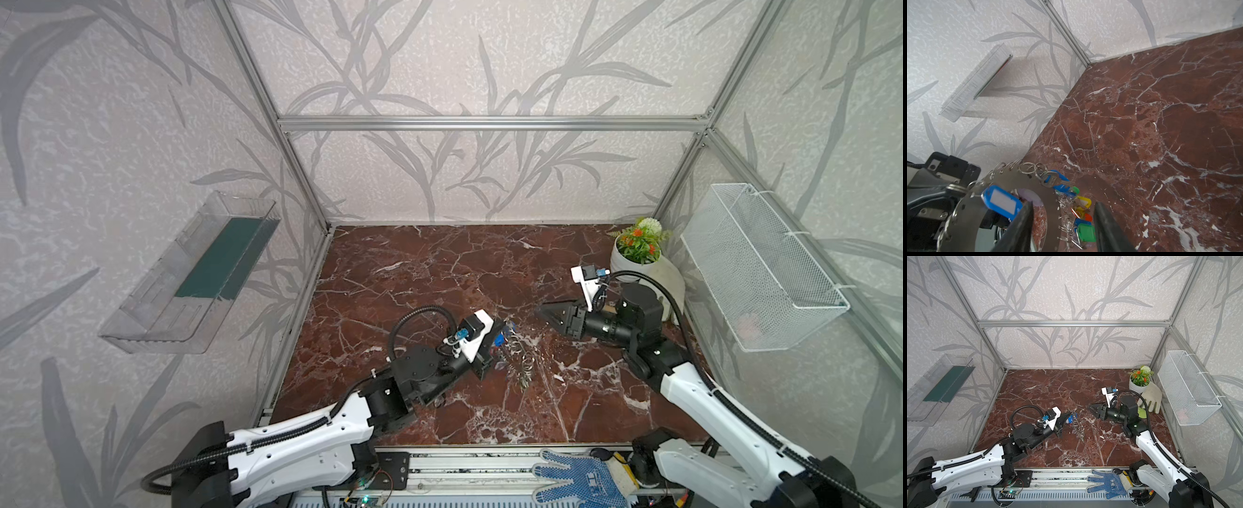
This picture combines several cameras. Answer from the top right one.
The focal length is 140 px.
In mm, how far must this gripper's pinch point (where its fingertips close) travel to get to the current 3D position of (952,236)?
112

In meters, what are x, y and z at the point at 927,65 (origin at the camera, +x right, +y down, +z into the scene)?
(-0.589, -0.226, 0.513)

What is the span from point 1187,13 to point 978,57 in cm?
76.7

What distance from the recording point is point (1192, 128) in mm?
313

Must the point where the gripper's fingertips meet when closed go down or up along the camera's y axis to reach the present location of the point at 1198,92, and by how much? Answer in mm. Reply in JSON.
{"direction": "up", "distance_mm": 122}

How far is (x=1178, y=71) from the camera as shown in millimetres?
413

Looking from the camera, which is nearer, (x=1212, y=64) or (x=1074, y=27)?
(x=1212, y=64)

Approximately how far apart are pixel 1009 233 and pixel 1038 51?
804mm

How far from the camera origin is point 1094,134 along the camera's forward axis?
1.579ft

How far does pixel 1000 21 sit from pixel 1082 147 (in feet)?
2.107

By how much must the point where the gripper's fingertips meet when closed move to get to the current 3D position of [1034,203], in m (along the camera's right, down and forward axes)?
(-0.035, 0.028, 0.058)

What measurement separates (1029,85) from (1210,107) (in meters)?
0.691

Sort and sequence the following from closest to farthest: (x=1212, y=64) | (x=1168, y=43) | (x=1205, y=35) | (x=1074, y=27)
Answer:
(x=1212, y=64)
(x=1205, y=35)
(x=1168, y=43)
(x=1074, y=27)

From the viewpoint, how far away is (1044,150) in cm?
63.0

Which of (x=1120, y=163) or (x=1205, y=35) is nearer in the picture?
(x=1120, y=163)

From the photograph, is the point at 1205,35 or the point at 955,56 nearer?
the point at 1205,35

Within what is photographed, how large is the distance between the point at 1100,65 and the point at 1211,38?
40.1 cm

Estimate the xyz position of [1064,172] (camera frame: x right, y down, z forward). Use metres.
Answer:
(-0.038, 0.145, 0.470)

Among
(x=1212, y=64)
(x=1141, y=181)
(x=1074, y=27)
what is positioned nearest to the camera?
(x=1141, y=181)

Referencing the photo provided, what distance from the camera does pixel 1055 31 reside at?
75.9 centimetres

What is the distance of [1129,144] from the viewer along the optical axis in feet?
1.245

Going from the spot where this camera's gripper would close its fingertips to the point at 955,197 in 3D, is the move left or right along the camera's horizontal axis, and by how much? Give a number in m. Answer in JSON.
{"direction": "left", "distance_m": 0.106}

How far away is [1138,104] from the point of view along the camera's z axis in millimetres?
436

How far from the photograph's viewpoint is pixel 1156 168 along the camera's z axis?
31.0 centimetres

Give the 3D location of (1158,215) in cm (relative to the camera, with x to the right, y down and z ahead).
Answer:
(14.6, 14.8, 26.5)

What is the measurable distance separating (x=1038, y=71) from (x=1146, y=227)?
2.414 ft

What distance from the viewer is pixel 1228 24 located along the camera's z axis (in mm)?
413
